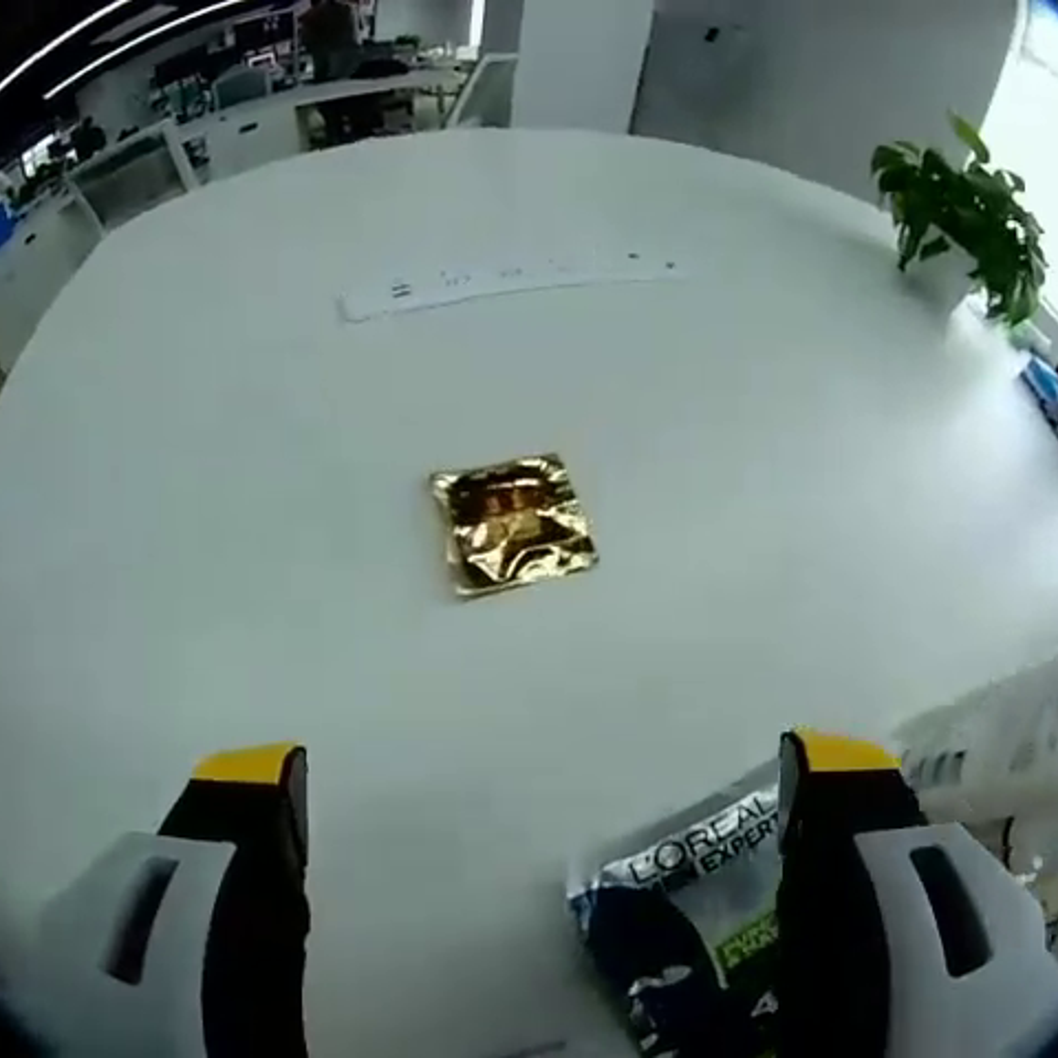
1. Moving the gold foil sachet toward the long white strip: up or down, as seen in the picture? Format: JSON
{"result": "up"}
2. would the gold foil sachet travel farther from the camera or closer to it on its way to the long white strip? Format: JSON
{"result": "farther"}
3. Is the gold foil sachet narrow enough to fit in the gripper, which opens to 10 cm? Format: JSON
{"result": true}
